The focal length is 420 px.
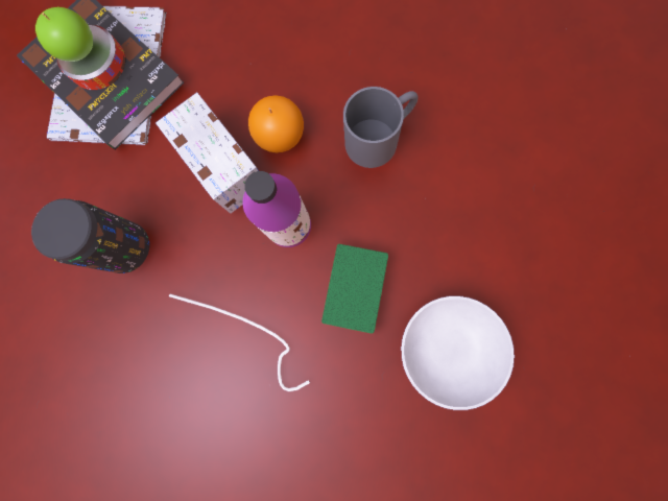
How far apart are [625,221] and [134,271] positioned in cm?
68.7

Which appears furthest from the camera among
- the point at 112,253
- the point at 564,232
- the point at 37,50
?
the point at 37,50

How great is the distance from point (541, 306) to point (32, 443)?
0.709 meters

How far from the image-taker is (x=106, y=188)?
2.026 ft

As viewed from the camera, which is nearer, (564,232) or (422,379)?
(422,379)

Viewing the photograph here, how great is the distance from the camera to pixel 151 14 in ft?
2.127

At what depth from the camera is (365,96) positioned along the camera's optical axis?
54.3 cm

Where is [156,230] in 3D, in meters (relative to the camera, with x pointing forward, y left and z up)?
(0.604, 0.257, 0.029)

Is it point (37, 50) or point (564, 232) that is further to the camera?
point (37, 50)

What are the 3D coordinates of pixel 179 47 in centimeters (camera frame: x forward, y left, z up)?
(64.8, 24.0, 31.5)

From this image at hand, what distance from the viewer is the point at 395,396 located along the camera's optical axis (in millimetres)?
551

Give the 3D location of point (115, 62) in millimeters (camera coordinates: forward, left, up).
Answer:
(587, 307, 264)

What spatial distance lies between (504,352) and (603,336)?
0.477 ft

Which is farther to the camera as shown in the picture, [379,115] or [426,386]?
[379,115]

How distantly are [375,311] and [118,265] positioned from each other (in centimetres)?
34.0

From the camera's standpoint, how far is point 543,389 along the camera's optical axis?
54.3cm

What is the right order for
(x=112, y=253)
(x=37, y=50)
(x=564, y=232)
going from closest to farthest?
(x=112, y=253) → (x=564, y=232) → (x=37, y=50)

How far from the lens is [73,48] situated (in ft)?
1.773

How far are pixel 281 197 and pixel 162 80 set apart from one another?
1.044ft

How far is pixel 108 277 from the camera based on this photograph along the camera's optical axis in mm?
596

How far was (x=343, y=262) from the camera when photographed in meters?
0.552

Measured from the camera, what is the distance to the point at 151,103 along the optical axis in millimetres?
609

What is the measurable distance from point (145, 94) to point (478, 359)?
1.945ft
